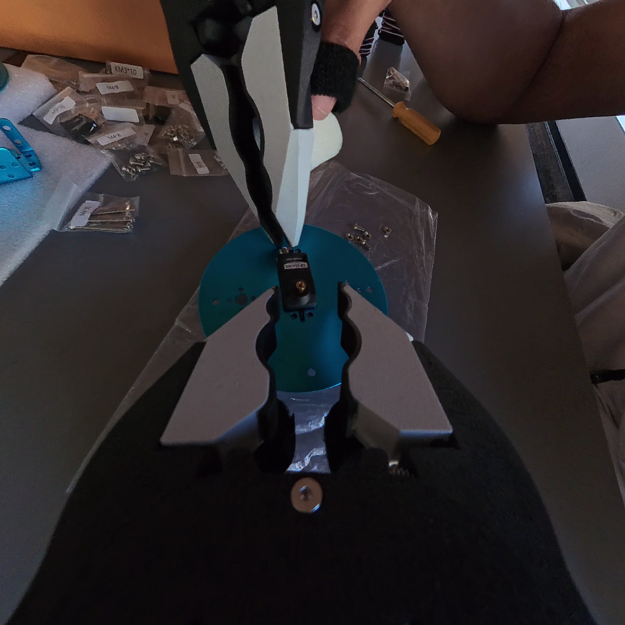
What distance is the yellow-handled screwdriver at (416, 122) from the camera at? 32.1 centimeters
35 centimeters: is the black servo at (297, 284) farther than that from the camera? Return a boolean. false
Looking at this photo, is the spot at (66, 277) farther from the camera than the spot at (459, 166)? Return a boolean. false
what is distance of the blue round plate at (236, 280) to the camera 16.6 centimeters
How far is it from the black servo at (297, 284) over to the yellow-handled screwdriver at (416, 122)? 30.2 centimeters
Could you tell me how far apart the blue round plate at (236, 280) and the small screw at (285, 249) really are? 3.9 centimeters
